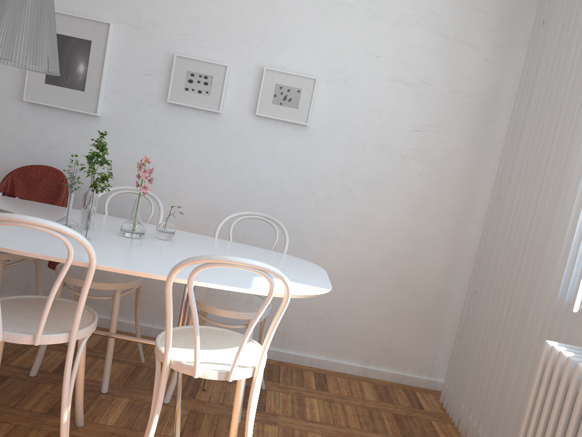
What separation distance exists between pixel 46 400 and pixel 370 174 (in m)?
2.04

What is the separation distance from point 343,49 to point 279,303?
1.55 meters

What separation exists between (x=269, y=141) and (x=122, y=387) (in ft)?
5.07

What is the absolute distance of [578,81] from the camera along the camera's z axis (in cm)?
219

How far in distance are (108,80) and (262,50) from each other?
910 millimetres

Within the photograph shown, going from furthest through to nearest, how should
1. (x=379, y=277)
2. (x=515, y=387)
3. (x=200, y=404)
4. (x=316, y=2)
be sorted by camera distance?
(x=379, y=277)
(x=316, y=2)
(x=200, y=404)
(x=515, y=387)

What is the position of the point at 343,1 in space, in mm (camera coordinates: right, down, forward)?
(296, -1286, 2871)

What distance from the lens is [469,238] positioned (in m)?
3.06

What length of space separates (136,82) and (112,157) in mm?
462

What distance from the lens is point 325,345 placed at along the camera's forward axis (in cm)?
314

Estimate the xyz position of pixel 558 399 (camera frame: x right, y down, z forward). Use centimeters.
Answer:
(89, 57, 167)

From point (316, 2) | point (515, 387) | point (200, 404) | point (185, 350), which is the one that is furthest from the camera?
point (316, 2)

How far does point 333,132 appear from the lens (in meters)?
2.97

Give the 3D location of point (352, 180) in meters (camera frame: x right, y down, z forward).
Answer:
(0.37, -0.28, 3.01)

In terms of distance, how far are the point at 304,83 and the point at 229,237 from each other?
990 mm

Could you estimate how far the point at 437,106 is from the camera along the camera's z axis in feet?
9.70

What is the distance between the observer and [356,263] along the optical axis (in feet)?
10.1

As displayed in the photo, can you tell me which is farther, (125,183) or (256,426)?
(125,183)

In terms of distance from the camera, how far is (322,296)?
310 cm

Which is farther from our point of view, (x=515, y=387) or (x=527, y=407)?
(x=515, y=387)

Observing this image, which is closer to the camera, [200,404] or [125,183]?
[200,404]

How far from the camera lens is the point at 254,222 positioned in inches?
120

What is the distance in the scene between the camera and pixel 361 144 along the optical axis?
298 cm
